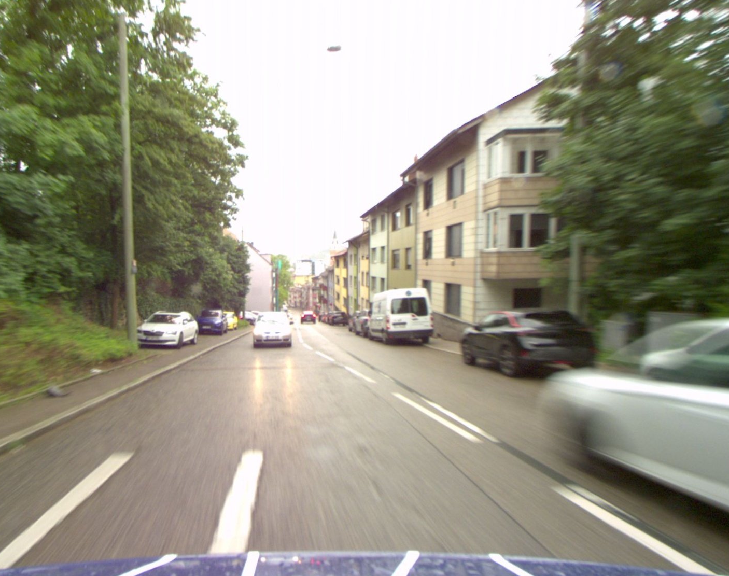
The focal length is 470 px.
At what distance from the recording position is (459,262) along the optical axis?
892 inches

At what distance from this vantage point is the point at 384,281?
4131cm

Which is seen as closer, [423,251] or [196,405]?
[196,405]

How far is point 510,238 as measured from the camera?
20917mm

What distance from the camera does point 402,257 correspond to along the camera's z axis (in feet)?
111

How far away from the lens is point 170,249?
54.7 feet

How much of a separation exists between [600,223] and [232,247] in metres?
34.5

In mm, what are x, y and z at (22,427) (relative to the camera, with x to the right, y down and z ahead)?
(-4837, 1971, 5683)

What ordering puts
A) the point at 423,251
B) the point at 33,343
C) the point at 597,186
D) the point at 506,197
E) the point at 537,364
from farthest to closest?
the point at 423,251 > the point at 506,197 > the point at 597,186 > the point at 537,364 > the point at 33,343

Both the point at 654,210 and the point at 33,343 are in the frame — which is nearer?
the point at 33,343

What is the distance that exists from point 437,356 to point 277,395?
383 inches

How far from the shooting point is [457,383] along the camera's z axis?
11.1m

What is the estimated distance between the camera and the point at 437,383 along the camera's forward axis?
1116cm

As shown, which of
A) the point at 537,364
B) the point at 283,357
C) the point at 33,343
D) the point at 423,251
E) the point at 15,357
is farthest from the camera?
the point at 423,251

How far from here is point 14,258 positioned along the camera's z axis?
9.37 metres

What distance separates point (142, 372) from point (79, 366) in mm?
1948

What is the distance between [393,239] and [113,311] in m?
23.3

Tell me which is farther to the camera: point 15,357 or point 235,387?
point 235,387

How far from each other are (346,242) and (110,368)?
1940 inches

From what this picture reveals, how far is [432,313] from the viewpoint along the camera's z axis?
2163 centimetres

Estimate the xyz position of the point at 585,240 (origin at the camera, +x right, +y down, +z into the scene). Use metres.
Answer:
(5.04, -1.08, 13.03)

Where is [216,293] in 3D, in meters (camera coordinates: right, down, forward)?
(-13.17, 0.48, 39.72)

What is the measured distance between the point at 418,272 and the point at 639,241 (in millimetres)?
16866
